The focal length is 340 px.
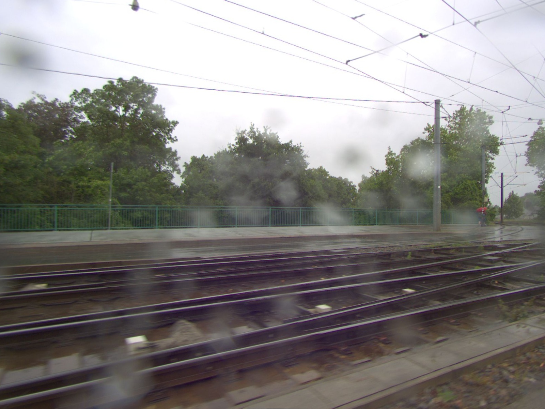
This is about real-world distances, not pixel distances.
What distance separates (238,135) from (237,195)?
8.47m

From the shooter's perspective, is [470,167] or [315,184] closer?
[470,167]

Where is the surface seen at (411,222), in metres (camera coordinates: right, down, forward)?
(12.10, 1.45, 28.91)

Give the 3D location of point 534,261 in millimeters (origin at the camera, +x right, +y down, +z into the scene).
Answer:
(6863, 1429, 8645)

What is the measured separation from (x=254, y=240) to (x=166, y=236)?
430cm

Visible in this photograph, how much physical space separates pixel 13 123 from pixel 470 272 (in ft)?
72.8

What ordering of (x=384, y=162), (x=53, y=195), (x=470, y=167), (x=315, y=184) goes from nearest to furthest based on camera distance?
1. (x=53, y=195)
2. (x=384, y=162)
3. (x=470, y=167)
4. (x=315, y=184)

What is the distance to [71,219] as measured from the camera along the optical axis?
21.1 m

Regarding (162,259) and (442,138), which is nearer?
(162,259)

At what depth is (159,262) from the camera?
24.8 feet

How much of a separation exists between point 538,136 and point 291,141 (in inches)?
1451

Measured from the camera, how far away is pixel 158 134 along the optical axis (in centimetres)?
3498

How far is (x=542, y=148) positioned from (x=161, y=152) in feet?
176

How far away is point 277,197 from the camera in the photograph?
1834 inches

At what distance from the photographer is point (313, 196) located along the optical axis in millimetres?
54966

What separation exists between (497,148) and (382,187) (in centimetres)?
2290

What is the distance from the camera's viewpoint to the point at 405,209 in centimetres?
3346

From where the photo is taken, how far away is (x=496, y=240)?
1453cm

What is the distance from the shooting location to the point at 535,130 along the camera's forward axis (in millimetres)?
49842

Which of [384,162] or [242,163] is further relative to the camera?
[242,163]

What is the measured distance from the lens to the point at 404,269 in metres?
7.48

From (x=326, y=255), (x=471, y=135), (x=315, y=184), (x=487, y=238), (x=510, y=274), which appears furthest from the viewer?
(x=315, y=184)

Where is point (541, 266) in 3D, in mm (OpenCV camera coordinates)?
(7026, 1548, 8630)
